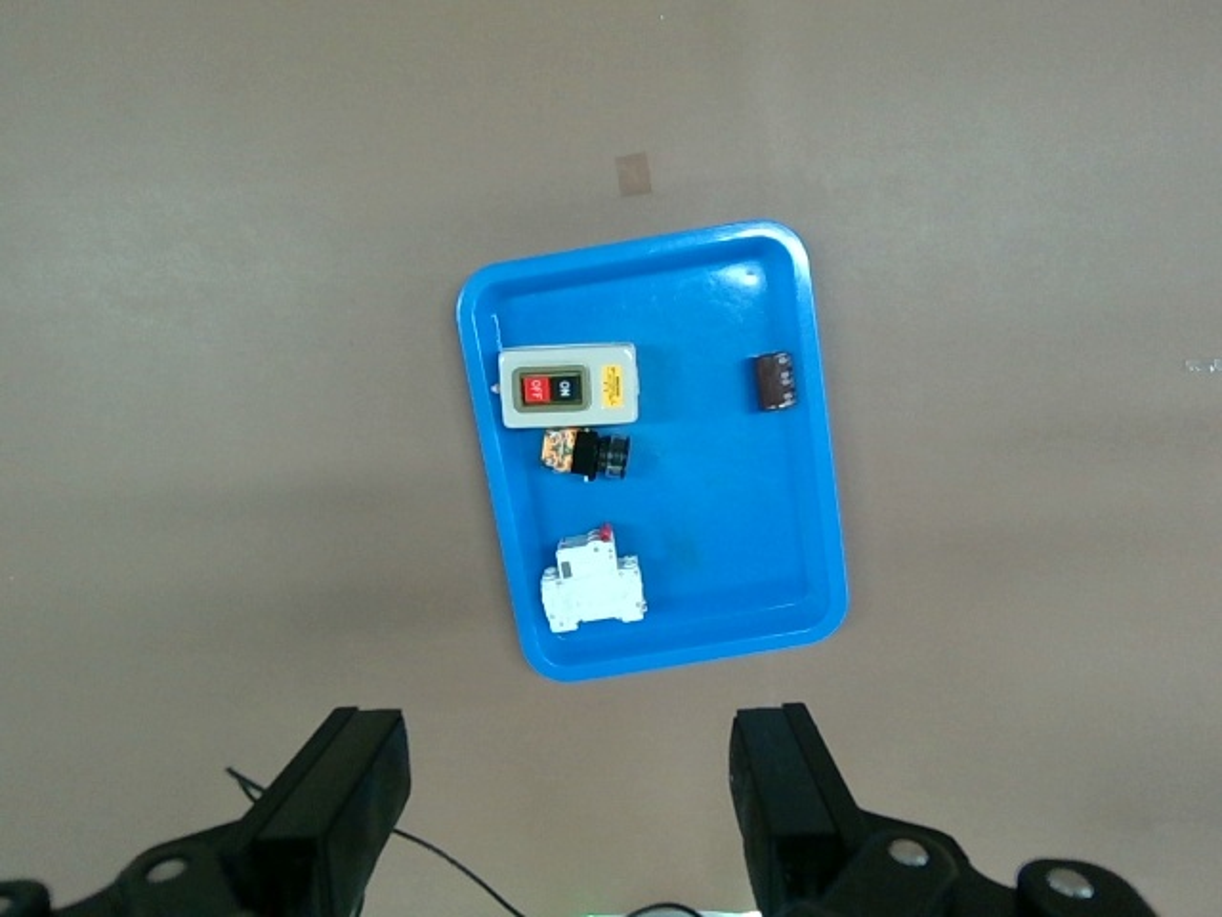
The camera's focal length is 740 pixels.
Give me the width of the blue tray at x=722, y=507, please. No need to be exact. Around 26 centimetres across.
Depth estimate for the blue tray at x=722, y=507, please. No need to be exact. Around 61 centimetres.
